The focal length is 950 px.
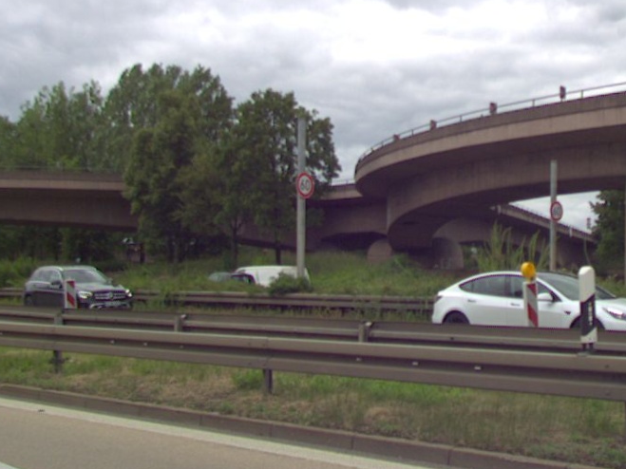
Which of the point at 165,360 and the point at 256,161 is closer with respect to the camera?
the point at 165,360

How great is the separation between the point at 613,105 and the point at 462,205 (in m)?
18.6

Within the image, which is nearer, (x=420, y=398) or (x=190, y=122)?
(x=420, y=398)

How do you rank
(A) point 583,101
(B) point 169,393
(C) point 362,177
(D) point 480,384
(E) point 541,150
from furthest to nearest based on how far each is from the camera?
(C) point 362,177, (E) point 541,150, (A) point 583,101, (B) point 169,393, (D) point 480,384

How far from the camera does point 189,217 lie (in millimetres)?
63173

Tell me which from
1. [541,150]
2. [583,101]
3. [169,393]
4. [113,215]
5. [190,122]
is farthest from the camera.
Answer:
[113,215]

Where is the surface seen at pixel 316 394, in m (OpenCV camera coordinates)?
(0.05, 1.50, 9.10)

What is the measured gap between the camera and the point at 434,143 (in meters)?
47.1

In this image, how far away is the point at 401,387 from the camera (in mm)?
9282

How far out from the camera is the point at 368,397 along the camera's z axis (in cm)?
892

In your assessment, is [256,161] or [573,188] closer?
[573,188]

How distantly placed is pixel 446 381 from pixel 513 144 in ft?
118

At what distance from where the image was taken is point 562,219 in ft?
112

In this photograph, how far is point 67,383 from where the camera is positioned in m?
11.5

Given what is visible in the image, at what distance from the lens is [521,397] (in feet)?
27.6

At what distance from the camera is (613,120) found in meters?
34.9

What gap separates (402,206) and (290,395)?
5172cm

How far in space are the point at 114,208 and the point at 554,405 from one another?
72.3m

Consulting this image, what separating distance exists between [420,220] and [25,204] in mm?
32429

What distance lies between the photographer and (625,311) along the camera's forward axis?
16108 mm

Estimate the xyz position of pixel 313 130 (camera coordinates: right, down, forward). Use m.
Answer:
(0.17, -6.10, 57.58)

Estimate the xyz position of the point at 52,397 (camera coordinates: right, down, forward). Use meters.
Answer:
(-2.94, 1.81, 11.02)

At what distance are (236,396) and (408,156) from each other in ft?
137
